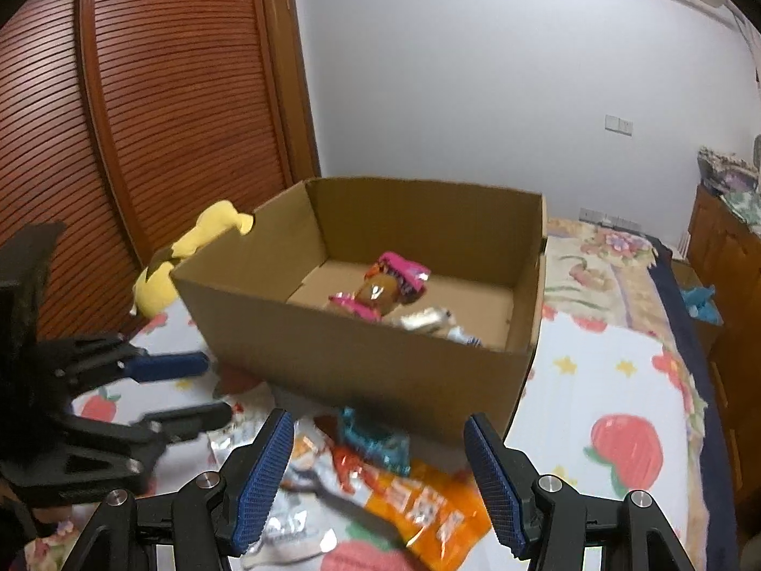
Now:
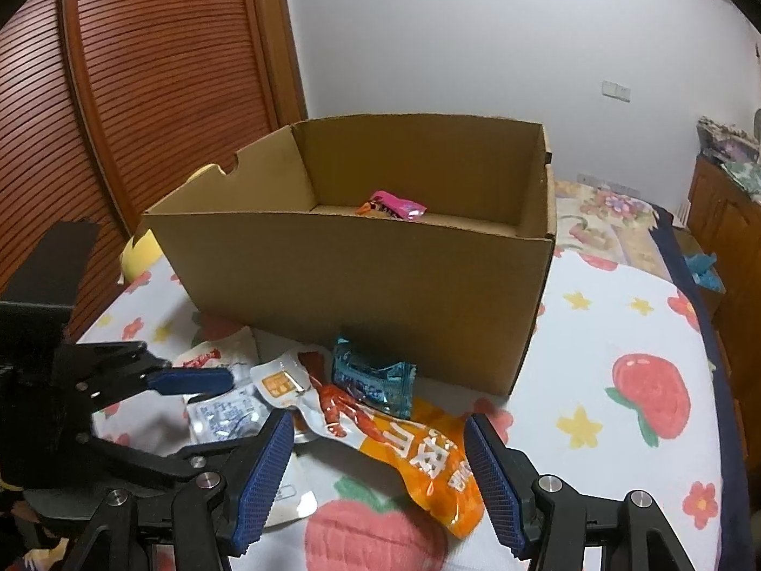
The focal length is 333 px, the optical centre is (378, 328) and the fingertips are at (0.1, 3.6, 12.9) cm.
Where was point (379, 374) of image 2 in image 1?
[381, 443]
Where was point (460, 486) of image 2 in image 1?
[446, 536]
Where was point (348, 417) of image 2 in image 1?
[357, 476]
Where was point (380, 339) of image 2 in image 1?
[385, 408]
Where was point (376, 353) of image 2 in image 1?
[379, 423]
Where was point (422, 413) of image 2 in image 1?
[420, 471]
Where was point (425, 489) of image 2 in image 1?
[417, 538]
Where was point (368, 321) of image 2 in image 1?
[376, 394]
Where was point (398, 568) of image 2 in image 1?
out of view
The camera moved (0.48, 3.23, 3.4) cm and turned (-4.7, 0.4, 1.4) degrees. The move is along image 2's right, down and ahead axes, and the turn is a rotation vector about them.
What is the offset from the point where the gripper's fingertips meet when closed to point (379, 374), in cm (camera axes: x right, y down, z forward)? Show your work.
Match in image 1: (381, 443)
Lens distortion: too large to triangulate
Depth by eye ~ 19.2 cm
Right of the camera = (x - centre x) * depth / focal length = (379 - 378) * 19.2 / 333 = 0.1 cm
Down from the camera = (y - centre y) * depth / focal length = (374 - 328) * 19.2 / 333 = 2.7 cm
From the fingertips = (right, down, depth) - fingertips = (0.1, 2.7, 19.2) - (0.1, 3.6, 12.9) = (0.0, -0.9, 6.3) cm
Would the fingertips close on that exact spot? no
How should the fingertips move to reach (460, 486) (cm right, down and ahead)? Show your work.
Match in image 1: (446, 536)
Lens distortion: too large to triangulate
Depth by eye ~ 15.3 cm
Right of the camera ~ 4.2 cm
Down from the camera ~ 8.1 cm
From the fingertips = (right, down, depth) - fingertips = (4.2, 8.1, 15.3) - (0.1, 3.6, 12.9) = (4.1, 4.5, 2.4) cm
Would the fingertips close on that exact spot? no
